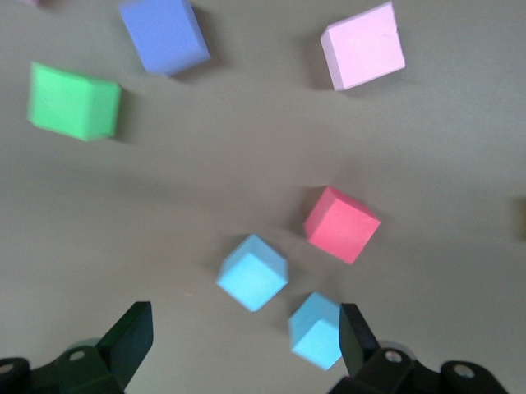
Considering only the image's vertical axis, the way the pink matte foam cube located at (362, 48) lies from the light blue block located at (315, 323) is up.
Horizontal direction the pink matte foam cube located at (362, 48) must be moved in the image to align with the gripper: left.
Horizontally, the gripper falls on this side of the light blue block located at (315, 323) in the photo: left
